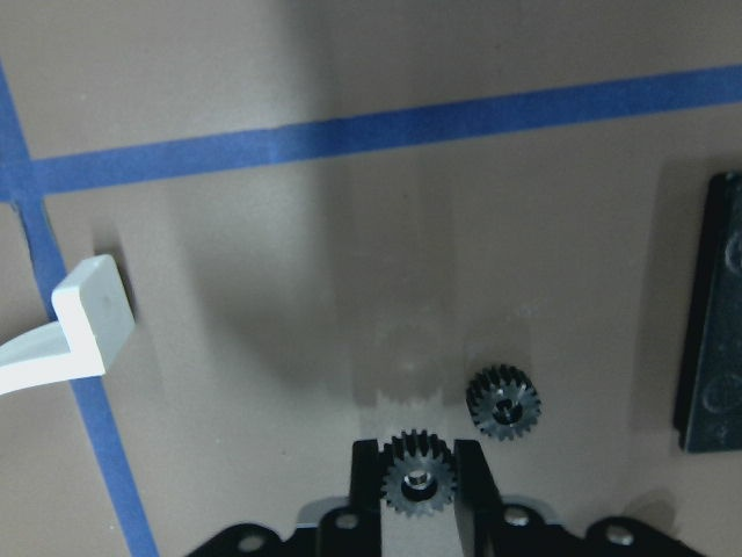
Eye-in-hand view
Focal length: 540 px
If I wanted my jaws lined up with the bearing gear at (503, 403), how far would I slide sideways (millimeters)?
right: 28 mm
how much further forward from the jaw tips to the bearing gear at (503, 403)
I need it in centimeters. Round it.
about 1 cm
